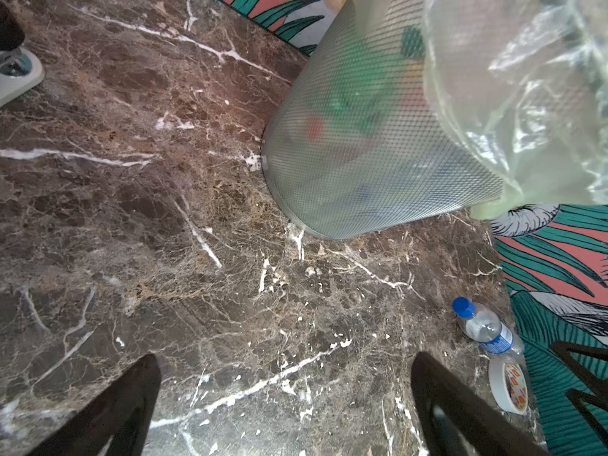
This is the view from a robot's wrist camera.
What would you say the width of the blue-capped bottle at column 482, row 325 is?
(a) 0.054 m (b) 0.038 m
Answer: (a)
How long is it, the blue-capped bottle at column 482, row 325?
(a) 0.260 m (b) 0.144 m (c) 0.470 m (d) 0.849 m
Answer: (b)
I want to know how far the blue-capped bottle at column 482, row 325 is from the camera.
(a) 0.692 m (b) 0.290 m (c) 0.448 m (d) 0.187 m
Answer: (c)
